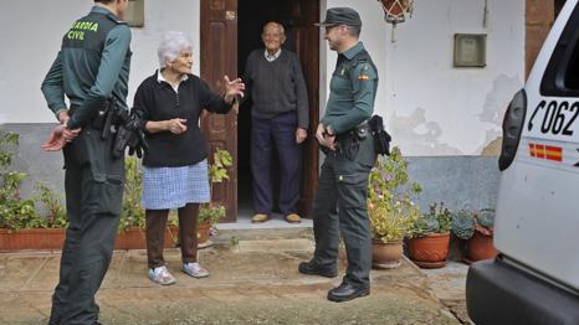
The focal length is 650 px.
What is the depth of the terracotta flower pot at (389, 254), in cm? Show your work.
Endpoints: (372, 254), (403, 254)
Physical span ≈ 23.3 cm
Span in the image = 403 - 372 = 31 px
Distance = focal length * physical span / span in the image = 650 * 23.3 / 31 = 488.5 cm
